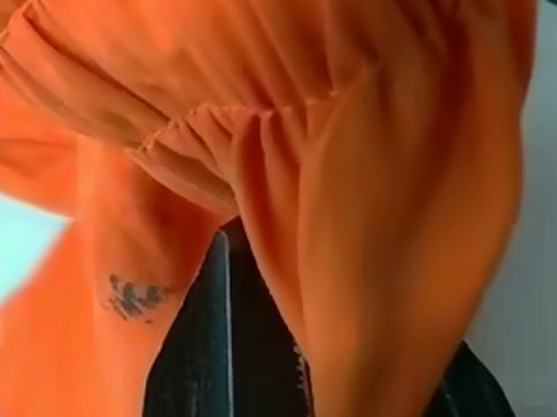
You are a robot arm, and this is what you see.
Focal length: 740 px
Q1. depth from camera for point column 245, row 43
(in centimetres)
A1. 6.3 centimetres

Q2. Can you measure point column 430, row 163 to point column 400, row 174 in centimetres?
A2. 0.3 centimetres

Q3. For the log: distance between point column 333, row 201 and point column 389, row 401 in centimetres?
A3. 1.7 centimetres

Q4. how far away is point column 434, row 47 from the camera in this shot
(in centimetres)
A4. 6.3 centimetres

